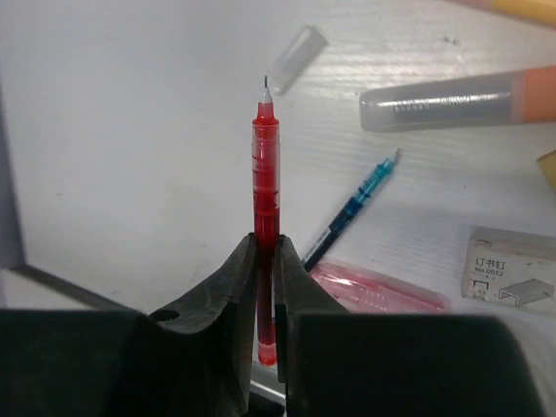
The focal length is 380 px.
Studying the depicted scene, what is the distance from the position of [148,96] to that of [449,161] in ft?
0.728

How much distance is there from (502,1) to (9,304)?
1.899 ft

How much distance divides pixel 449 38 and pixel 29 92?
1.236ft

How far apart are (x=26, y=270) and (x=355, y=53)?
0.459 metres

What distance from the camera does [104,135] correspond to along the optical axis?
32.9 centimetres

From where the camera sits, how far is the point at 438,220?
211 millimetres

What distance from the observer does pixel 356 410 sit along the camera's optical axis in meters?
0.030

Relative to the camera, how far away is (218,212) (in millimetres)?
287

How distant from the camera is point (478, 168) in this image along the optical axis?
7.66 inches

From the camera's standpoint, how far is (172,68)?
27.5 cm

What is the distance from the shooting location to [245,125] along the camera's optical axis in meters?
0.257

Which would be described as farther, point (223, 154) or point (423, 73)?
point (223, 154)

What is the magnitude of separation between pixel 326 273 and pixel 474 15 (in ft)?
0.545

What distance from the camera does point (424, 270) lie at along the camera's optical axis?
0.221m

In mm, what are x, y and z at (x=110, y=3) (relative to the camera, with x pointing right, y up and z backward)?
(-130, 159, -290)

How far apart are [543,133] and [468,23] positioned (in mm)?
64

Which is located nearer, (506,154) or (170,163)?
(506,154)

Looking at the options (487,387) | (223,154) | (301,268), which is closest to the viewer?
(487,387)

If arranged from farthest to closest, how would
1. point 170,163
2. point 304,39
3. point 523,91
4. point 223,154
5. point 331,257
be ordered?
point 170,163 > point 223,154 > point 331,257 > point 304,39 > point 523,91

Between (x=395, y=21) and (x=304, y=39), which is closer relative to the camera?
(x=395, y=21)

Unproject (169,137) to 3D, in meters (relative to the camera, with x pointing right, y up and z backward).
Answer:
(-0.084, 0.055, -0.293)

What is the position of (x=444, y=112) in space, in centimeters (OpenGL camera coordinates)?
(8.3, 4.7, -18.6)

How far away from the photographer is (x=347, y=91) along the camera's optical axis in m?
0.218
